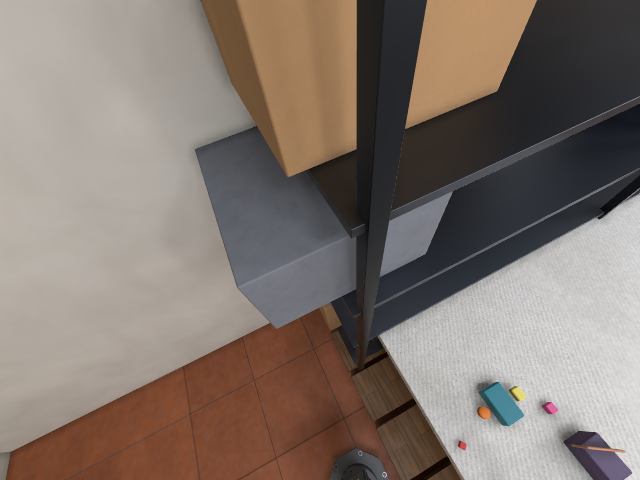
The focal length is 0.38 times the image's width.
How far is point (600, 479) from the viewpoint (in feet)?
3.13

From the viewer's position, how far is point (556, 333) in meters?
1.27

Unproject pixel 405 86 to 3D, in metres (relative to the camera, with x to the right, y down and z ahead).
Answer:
(0.089, -0.159, 0.271)

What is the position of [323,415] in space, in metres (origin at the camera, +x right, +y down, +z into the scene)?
(0.025, 1.264, 1.883)

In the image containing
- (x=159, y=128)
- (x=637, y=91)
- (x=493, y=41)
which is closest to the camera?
(x=493, y=41)

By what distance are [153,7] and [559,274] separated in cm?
202.1

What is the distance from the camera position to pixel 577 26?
0.76 metres

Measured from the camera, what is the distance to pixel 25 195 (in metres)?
0.79

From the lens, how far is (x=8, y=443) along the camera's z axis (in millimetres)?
1873

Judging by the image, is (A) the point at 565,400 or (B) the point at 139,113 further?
(A) the point at 565,400

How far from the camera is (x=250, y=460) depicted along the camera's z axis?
1790 mm

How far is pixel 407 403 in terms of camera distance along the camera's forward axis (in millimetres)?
1865

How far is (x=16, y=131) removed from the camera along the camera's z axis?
672 mm

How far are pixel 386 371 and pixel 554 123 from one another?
181.9 cm

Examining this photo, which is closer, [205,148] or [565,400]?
[205,148]

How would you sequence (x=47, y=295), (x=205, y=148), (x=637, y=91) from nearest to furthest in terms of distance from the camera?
(x=637, y=91), (x=205, y=148), (x=47, y=295)

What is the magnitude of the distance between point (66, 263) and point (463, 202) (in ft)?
5.23

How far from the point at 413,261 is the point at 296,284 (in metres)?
0.48

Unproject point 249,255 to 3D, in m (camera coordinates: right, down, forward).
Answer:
(-0.171, 0.038, 0.633)

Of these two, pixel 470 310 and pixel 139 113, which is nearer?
pixel 139 113

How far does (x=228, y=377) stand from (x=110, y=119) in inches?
78.14

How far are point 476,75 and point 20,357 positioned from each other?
2156mm

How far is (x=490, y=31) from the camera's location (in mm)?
494
